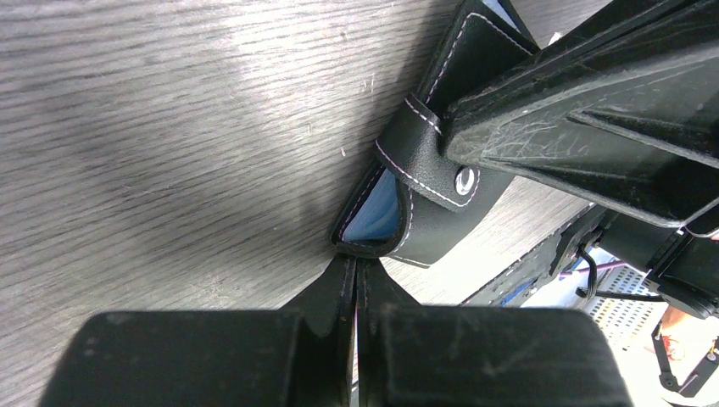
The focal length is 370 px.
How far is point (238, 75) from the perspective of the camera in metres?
0.09

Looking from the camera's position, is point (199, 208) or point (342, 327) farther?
point (199, 208)

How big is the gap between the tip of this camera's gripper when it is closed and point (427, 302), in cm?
11.0

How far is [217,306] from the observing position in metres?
0.12

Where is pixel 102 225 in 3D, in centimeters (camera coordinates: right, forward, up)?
(-6.0, 8.4, -0.5)

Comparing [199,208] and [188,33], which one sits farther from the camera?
[199,208]

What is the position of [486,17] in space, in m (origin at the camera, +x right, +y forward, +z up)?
(0.039, 0.111, 0.057)

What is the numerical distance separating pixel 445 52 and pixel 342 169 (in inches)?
1.90

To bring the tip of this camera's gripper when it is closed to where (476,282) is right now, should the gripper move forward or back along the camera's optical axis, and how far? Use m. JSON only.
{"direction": "forward", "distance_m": 0.132}

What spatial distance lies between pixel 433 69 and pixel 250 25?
0.06m

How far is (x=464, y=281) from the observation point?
261 millimetres

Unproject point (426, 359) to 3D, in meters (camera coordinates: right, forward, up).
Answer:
(0.006, 0.031, -0.013)

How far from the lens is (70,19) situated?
0.06m

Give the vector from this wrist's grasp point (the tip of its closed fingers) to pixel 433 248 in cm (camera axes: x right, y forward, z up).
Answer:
(3.4, 0.0, 0.0)

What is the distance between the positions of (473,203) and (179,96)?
0.349 ft

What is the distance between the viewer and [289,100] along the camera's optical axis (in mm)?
97

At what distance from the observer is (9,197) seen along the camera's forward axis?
7.0cm

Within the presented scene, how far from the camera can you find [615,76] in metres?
0.09

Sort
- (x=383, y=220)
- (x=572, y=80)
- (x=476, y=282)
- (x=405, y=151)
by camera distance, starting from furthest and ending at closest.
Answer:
1. (x=476, y=282)
2. (x=383, y=220)
3. (x=405, y=151)
4. (x=572, y=80)

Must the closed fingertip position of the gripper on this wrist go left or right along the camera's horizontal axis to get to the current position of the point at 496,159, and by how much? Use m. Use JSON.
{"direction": "right", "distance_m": 0.045}

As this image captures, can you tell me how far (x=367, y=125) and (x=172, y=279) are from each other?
0.246ft

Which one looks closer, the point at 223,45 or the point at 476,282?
the point at 223,45

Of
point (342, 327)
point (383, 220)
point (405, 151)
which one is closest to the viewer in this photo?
point (342, 327)

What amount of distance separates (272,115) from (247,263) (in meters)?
0.05

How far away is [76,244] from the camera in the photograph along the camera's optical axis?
83 millimetres

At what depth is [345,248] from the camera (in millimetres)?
130

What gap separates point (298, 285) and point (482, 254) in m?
0.16
